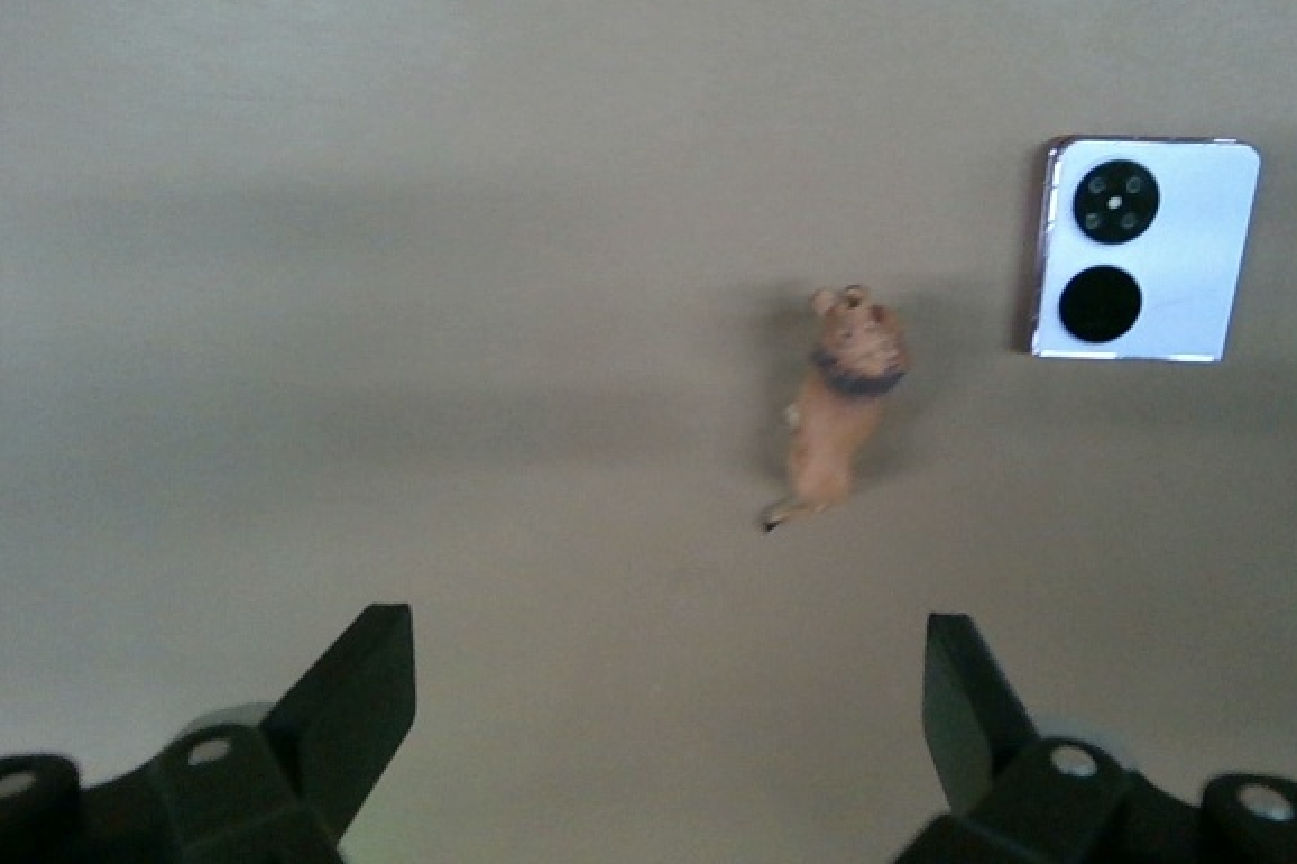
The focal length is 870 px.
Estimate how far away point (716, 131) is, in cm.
33.6
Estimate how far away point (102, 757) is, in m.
0.46
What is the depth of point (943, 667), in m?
0.14
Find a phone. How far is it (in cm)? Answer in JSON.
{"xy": [1145, 223], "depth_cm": 32.3}
